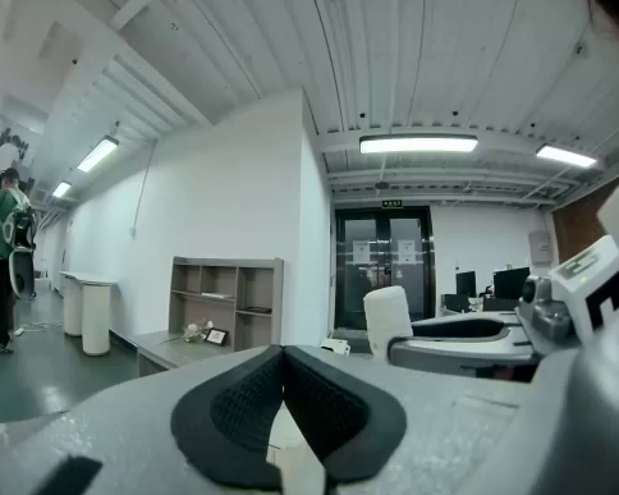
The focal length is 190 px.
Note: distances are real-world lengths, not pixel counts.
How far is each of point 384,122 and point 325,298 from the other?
86.10 inches

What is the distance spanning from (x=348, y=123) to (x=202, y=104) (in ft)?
5.116

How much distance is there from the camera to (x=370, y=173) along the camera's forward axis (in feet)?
8.961

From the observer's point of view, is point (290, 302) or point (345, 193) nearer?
point (290, 302)

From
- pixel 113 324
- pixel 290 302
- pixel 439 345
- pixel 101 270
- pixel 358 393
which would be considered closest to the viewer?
pixel 358 393

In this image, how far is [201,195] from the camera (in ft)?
4.839

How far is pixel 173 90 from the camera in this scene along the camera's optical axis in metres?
1.117

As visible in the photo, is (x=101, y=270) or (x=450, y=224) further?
(x=450, y=224)

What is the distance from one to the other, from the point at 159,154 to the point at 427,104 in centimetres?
307.5

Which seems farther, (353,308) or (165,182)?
(353,308)

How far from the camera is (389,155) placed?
2587 millimetres

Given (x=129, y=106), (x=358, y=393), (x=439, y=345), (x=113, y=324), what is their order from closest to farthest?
(x=358, y=393)
(x=439, y=345)
(x=129, y=106)
(x=113, y=324)

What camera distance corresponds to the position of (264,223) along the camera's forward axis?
1.293m

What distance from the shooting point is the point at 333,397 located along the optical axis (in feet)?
0.208

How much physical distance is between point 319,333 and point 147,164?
2.872 meters

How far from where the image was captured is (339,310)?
12.167 feet

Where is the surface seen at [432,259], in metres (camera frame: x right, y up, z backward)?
(2.405, -0.210, -3.508)

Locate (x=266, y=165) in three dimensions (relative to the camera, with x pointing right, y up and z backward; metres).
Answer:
(-0.315, 0.628, -1.382)

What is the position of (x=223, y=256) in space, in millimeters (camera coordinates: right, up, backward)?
(-628, -64, -1315)

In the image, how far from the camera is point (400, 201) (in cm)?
310.4

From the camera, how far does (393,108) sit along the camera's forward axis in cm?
152.3

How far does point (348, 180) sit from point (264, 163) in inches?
73.65

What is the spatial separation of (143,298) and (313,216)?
182.9 cm
